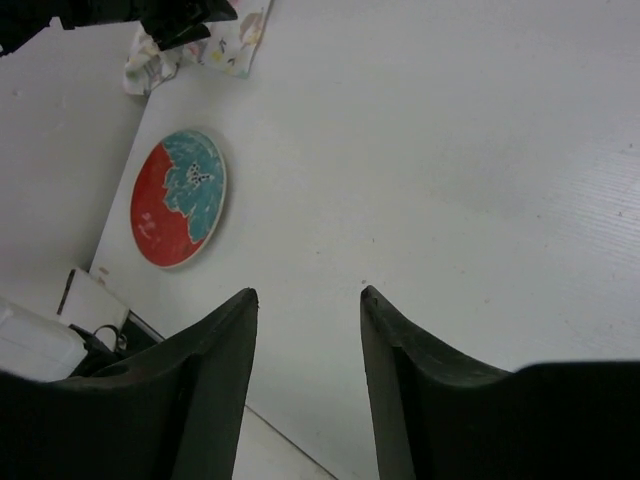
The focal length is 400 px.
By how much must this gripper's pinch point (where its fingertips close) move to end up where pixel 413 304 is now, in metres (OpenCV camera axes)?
(0.098, 0.043, 0.253)

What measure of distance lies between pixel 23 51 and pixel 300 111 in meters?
0.430

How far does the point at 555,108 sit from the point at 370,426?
1.167 ft

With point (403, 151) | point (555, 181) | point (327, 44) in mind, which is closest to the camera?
point (555, 181)

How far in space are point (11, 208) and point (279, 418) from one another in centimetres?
55.2

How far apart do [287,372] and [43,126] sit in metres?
0.554

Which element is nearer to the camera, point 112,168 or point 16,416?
point 16,416

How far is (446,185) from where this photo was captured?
400 millimetres

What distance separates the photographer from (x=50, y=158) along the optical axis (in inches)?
25.66

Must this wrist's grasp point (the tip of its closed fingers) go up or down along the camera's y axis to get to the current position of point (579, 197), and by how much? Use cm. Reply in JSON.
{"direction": "up", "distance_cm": 5.8}

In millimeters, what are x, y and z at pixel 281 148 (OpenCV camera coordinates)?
(-53, -125, 525)

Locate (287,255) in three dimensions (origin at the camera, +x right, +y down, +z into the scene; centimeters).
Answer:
(-4.3, 1.6, 49.5)

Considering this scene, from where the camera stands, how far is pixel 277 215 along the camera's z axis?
0.513 m

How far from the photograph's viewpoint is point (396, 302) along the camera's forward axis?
1.350ft

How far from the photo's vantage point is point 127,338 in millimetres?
637

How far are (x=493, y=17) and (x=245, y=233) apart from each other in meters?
0.379

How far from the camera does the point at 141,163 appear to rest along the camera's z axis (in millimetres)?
690

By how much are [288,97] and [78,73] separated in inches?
14.89

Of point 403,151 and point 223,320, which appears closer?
point 223,320

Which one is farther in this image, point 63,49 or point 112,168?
point 112,168

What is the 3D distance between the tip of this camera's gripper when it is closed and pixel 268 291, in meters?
0.362

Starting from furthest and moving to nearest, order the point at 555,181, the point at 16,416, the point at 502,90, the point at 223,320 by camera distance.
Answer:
the point at 502,90 → the point at 555,181 → the point at 223,320 → the point at 16,416

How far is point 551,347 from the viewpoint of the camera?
1.093 feet

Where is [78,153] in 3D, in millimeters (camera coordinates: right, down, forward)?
(-424, -156, 683)

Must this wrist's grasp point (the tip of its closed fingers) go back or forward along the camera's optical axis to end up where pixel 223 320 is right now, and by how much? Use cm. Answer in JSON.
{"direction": "back", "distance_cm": 4.2}

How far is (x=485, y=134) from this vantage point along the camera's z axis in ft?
1.267

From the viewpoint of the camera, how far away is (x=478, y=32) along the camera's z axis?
40.4 centimetres
